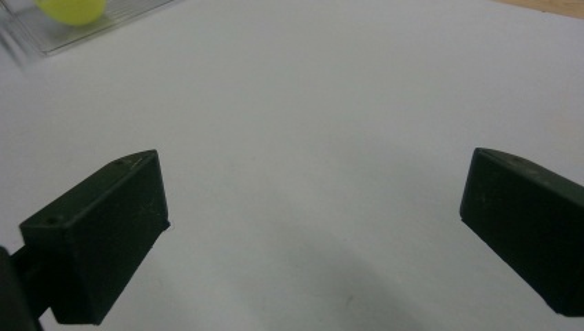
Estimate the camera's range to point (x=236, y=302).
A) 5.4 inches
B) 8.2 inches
A
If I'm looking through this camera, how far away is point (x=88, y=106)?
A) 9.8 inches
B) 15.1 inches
A
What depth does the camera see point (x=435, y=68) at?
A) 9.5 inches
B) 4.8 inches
A
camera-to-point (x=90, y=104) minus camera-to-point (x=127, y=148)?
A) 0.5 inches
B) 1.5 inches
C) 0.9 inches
B
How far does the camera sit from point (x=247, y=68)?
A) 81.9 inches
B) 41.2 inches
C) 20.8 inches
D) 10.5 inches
D
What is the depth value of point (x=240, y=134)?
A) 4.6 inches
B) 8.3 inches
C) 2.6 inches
B
